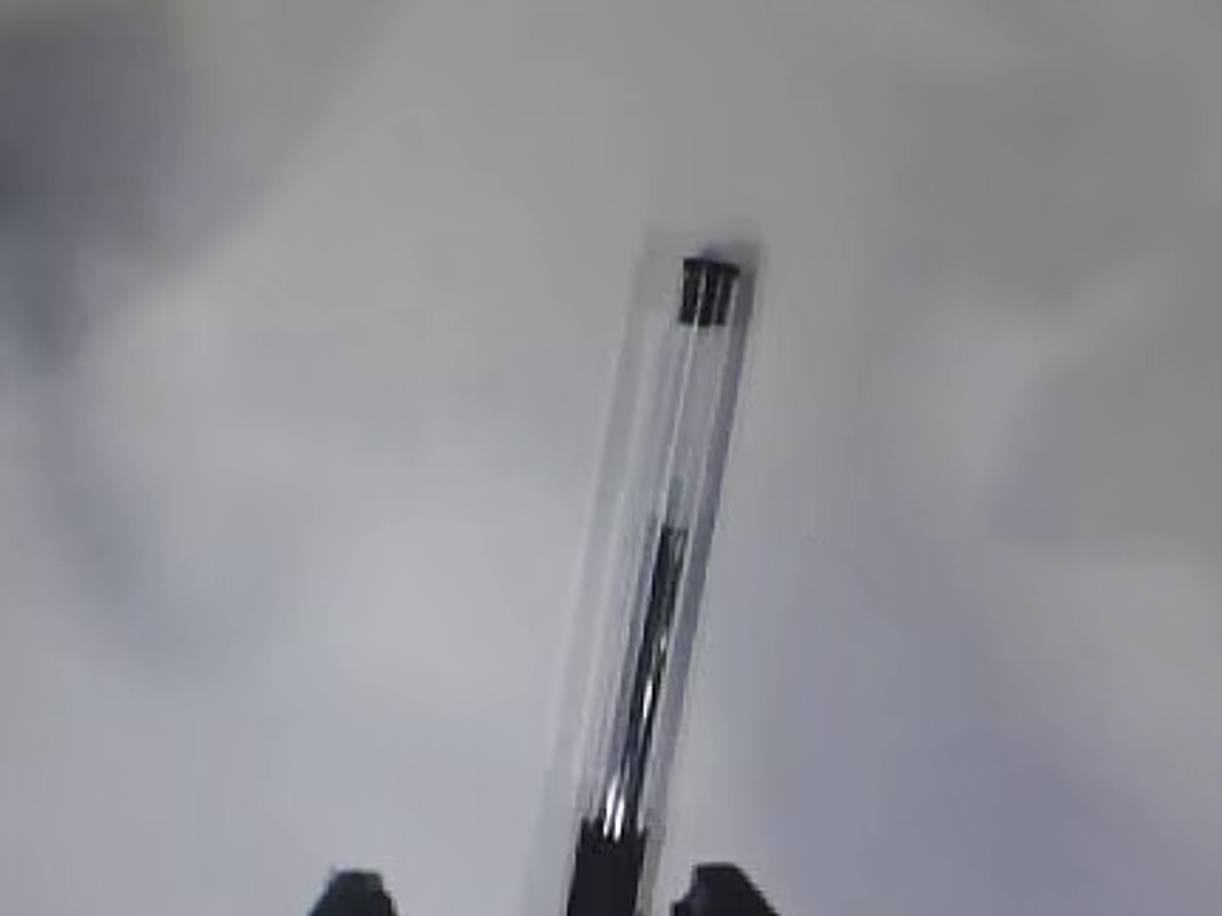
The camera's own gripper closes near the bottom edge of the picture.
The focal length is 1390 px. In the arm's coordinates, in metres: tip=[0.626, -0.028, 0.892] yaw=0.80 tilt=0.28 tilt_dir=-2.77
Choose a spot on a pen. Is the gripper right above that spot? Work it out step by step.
Pen: at (633, 761)
Going straight down, the gripper lands at: (665, 608)
Offset right in the picture: about -0.003 m
Offset up in the picture: about -0.024 m
Picture right, in the arm's axes = (cos(yaw), sin(yaw)) = (cos(0.80), sin(0.80)) = (0.697, 0.717)
Picture up, in the arm's axes = (-sin(yaw), cos(yaw)) = (-0.717, 0.697)
Move = offset right * picture right + offset up * picture up = -0.003 * (0.697, 0.717) + (-0.024) * (-0.717, 0.697) = (0.015, -0.019) m
New position = tip + move = (0.626, -0.028) + (0.015, -0.019) = (0.641, -0.047) m
Length of the move = sqrt(0.015^2 + (-0.019)^2) = 0.024 m
Lined up (within 0.02 m)? 0.024 >= 0.02, so no
